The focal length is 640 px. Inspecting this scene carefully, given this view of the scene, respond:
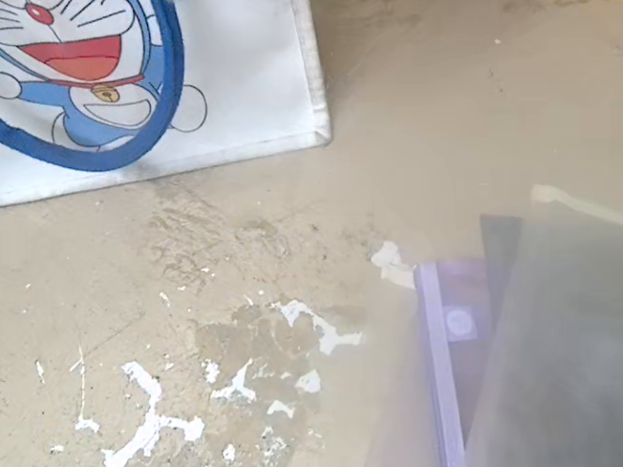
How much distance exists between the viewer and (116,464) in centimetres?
38.4

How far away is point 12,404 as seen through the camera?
416 millimetres

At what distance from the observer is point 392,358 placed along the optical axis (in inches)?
15.51

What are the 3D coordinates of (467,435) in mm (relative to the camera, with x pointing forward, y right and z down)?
(320, 78, 94)

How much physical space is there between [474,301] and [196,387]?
6.96 inches

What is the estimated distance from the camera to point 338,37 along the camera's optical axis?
0.578 m

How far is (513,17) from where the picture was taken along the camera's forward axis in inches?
22.12

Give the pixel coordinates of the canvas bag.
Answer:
(270, 45)

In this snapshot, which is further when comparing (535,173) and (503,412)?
(535,173)

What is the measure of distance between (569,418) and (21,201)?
0.419 m

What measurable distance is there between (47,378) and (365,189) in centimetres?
24.6

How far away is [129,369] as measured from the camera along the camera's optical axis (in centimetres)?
41.9

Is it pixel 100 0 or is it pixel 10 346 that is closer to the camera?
pixel 100 0

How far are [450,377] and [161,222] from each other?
240 millimetres

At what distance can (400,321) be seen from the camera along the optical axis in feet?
1.338

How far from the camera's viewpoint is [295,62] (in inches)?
18.10

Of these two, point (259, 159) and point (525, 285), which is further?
point (259, 159)

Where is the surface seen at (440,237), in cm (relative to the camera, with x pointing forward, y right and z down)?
(43.8, 8.9, 0.2)
